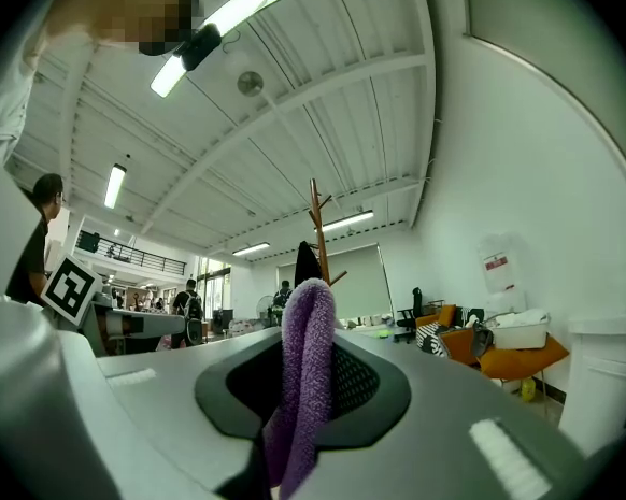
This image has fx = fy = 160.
what is distance between the cloth at pixel x=306, y=368 and point x=321, y=134
In m, please.
Answer: 2.14m
Which is more close to camera, point x=321, y=134 or the cloth at pixel x=306, y=368?
Answer: the cloth at pixel x=306, y=368
Which is nearer to the camera, would you say: point x=296, y=122 or point x=427, y=196?
Answer: point x=296, y=122
Say the depth of point x=269, y=346. In m, please.
Answer: 0.07m
Judge whether point x=312, y=170 lies more than 1m away from the camera.
Answer: yes
Would point x=369, y=191 be more than 1.1m from the camera in this shot?
Answer: yes
From the camera's point of view, is point x=240, y=162 more than 1m away?
Answer: yes
